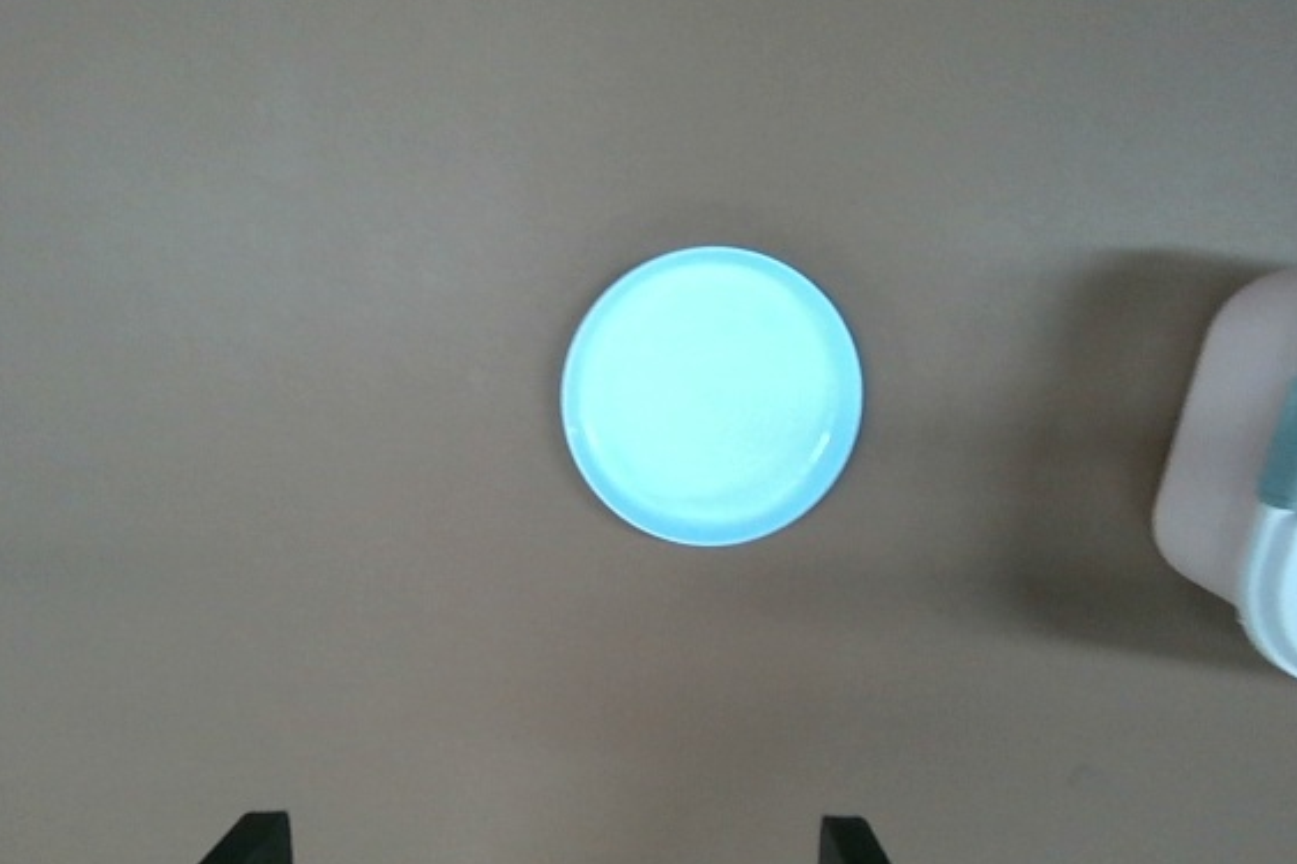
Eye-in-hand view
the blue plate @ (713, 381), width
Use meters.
0.187
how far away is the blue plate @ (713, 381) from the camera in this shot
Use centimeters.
56.4
